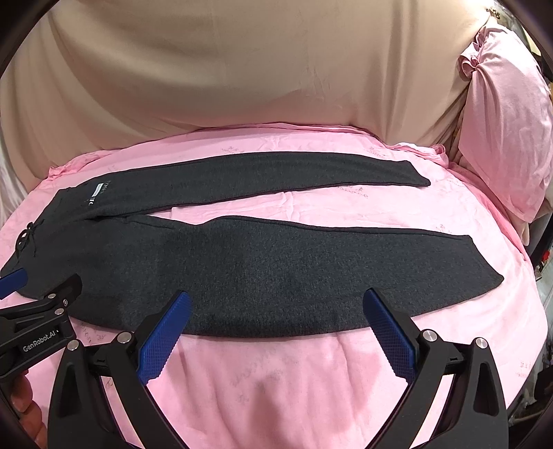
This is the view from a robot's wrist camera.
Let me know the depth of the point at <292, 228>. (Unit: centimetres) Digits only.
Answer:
25.2
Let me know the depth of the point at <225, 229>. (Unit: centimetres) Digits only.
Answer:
24.2
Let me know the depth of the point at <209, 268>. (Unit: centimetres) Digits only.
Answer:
20.6
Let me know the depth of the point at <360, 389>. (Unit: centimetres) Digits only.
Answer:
12.2
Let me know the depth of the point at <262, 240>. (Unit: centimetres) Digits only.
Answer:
23.6
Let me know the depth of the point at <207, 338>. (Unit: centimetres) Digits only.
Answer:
15.8
